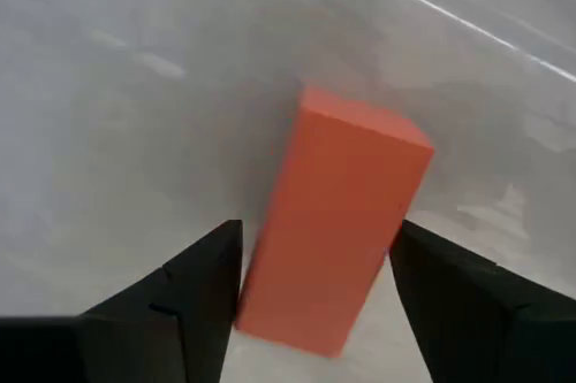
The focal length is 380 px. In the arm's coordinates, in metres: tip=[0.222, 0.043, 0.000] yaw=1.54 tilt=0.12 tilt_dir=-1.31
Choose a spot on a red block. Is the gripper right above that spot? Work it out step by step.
Red block: pixel (335, 219)
Going straight down, the gripper lands at: (325, 240)
Offset right in the image ≈ 0.001 m
Offset up in the image ≈ 0.019 m
Image right, in the arm's axes = (cos(yaw), sin(yaw)) = (cos(1.54), sin(1.54)) = (0.031, 1.000)
Image up, in the arm's axes = (-sin(yaw), cos(yaw)) = (-1.000, 0.031)
Move = offset right * image right + offset up * image up = 0.001 * (0.031, 1.000) + 0.019 * (-1.000, 0.031) = (-0.019, 0.002) m
Target = tip + move = (0.222, 0.043) + (-0.019, 0.002) = (0.203, 0.045) m
Length of the move = sqrt((-0.019)^2 + 0.002^2) = 0.019 m
Lined up (within 0.02 m)? 0.019 < 0.02, so yes
